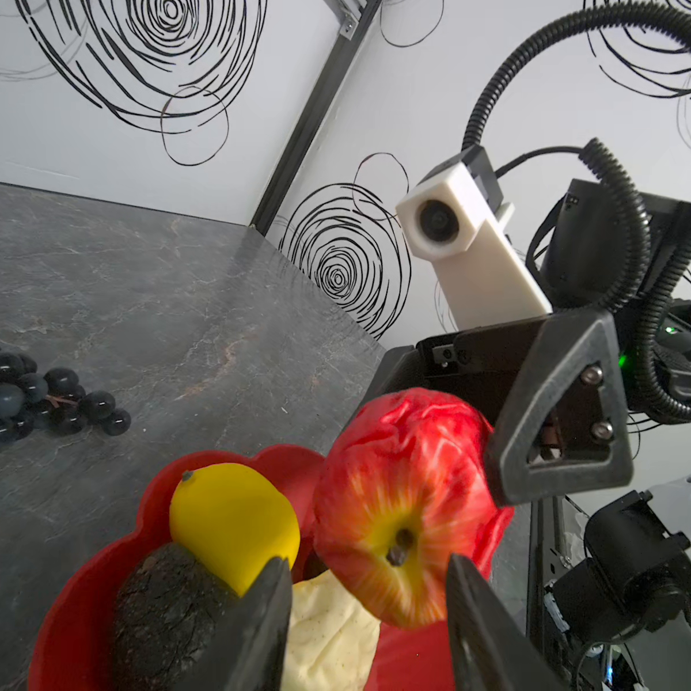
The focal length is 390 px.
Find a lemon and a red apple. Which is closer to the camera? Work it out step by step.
Lemon: at (234, 519), depth ≈ 20.9 cm
Red apple: at (402, 502), depth ≈ 11.2 cm
Compare the depths: 11.2 < 20.9
Closer: red apple
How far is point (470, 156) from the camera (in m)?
0.18
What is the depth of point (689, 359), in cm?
24.2
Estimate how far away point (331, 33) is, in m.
0.71
